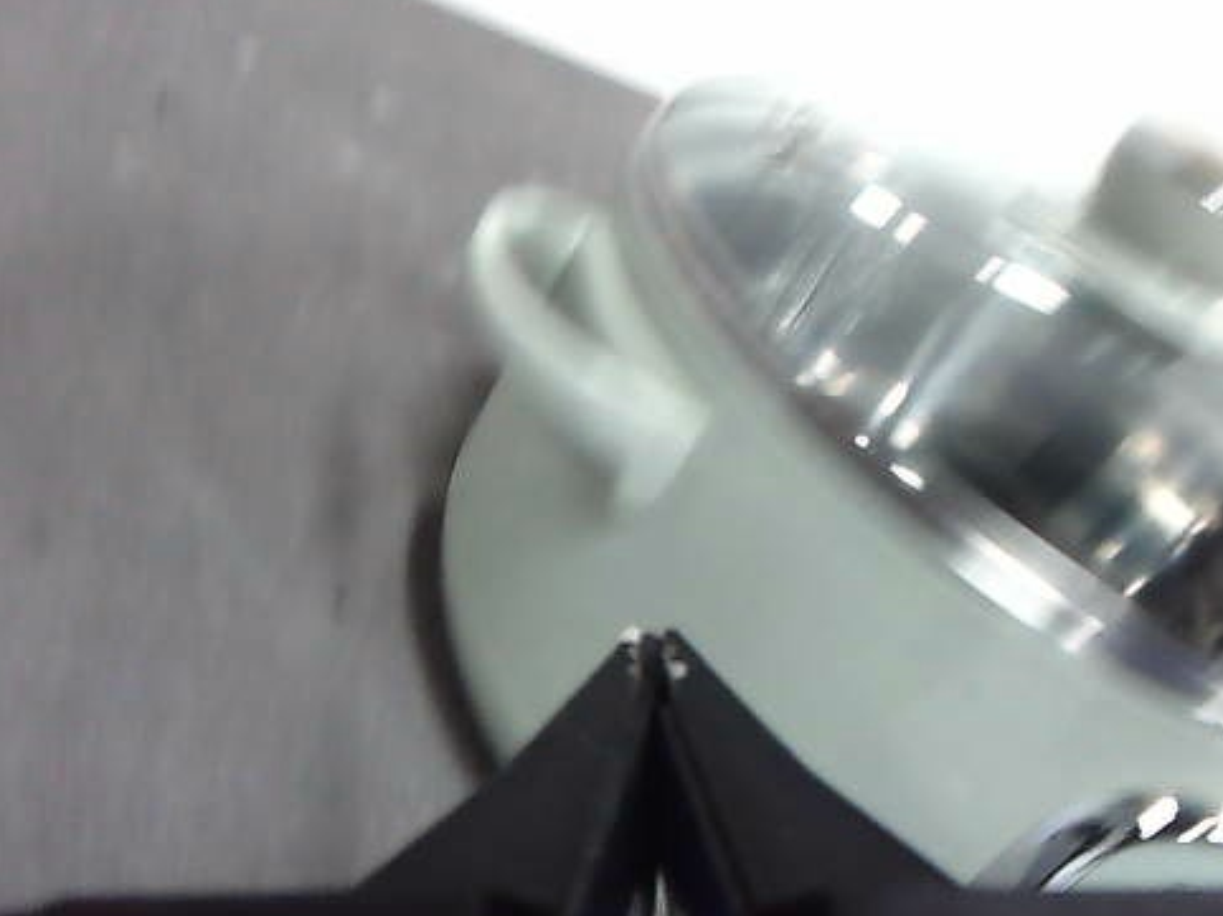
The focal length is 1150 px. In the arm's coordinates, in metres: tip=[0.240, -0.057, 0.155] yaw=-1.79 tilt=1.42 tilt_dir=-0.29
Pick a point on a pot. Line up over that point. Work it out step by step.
Pot: pixel (1059, 562)
Spot straight below the gripper: below the picture
Offset right in the picture ≈ 0.075 m
Offset up in the picture ≈ 0.059 m
Picture right, in the arm's axes = (cos(yaw), sin(yaw)) = (cos(-1.79), sin(-1.79)) = (-0.217, -0.976)
Picture up, in the arm's axes = (-sin(yaw), cos(yaw)) = (0.976, -0.217)
Move = offset right × picture right + offset up × picture up = 0.075 × (-0.217, -0.976) + 0.059 × (0.976, -0.217) = (0.041, -0.086) m
Target = tip + move = (0.240, -0.057) + (0.041, -0.086) = (0.281, -0.143) m
Distance to move = √(0.041² + (-0.086)²) = 0.095 m
Lined up already (within 0.02 m)? 0.095 ≥ 0.02, so no
